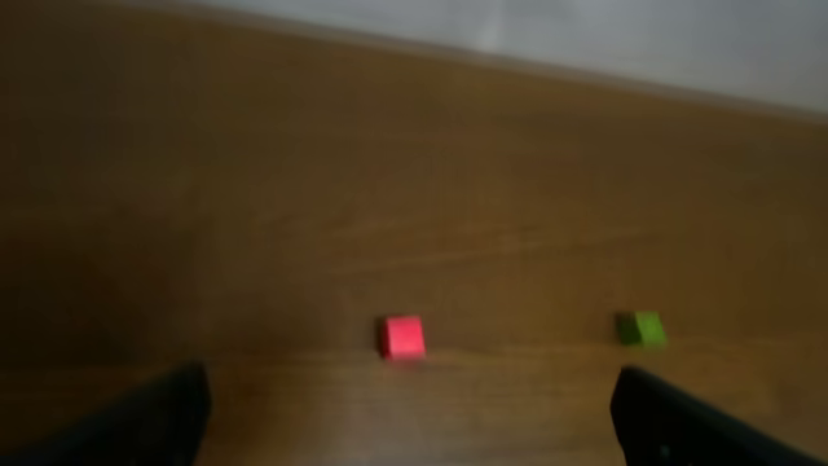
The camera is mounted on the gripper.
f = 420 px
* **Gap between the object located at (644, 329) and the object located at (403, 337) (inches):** 7.8
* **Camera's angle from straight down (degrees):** 33
